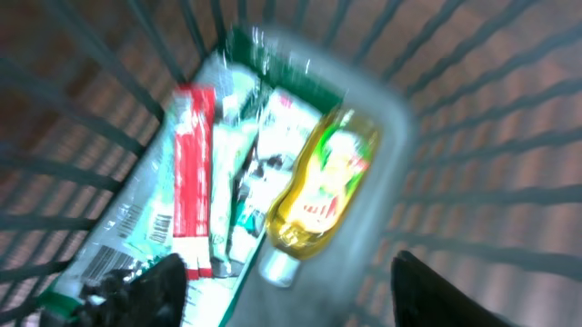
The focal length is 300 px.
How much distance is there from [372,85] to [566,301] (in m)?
0.236

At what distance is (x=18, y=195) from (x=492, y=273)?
26.5 cm

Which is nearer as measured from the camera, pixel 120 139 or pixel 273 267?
pixel 120 139

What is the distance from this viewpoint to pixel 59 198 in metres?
0.193

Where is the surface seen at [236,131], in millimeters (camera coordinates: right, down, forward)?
(-48, -29, 260)

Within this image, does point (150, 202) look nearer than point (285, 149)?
Yes

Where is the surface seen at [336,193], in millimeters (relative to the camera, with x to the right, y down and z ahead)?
(38, 25, 251)

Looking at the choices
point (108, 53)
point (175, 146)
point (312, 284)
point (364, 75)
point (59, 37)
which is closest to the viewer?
point (59, 37)

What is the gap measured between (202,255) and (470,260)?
0.185 m

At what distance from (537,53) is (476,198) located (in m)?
0.101

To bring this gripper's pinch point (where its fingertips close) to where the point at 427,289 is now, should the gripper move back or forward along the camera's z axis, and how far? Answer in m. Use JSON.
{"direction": "back", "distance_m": 0.025}

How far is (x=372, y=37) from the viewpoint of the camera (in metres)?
0.262

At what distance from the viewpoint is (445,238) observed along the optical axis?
7.91 inches

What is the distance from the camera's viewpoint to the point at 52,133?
0.539ft

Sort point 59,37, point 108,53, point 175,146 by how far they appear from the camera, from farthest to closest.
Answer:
point 175,146 → point 108,53 → point 59,37

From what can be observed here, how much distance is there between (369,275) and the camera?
0.845ft

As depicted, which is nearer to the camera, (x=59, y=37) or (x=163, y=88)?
(x=59, y=37)

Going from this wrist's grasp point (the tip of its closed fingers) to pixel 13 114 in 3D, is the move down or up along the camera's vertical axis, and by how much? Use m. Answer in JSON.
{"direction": "up", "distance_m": 0.057}

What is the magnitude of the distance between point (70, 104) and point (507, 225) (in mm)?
254

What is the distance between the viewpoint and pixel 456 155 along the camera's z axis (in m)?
0.234

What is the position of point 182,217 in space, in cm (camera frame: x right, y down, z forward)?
(-8.4, 4.1, 22.8)

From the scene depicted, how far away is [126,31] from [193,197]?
0.122 m

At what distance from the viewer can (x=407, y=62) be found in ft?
0.875

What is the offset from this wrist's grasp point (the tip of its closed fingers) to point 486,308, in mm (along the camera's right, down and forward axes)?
(101, 41, 55)

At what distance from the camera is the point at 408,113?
307mm

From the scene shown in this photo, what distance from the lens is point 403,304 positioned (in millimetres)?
86

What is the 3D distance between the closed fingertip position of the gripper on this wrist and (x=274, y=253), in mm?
168
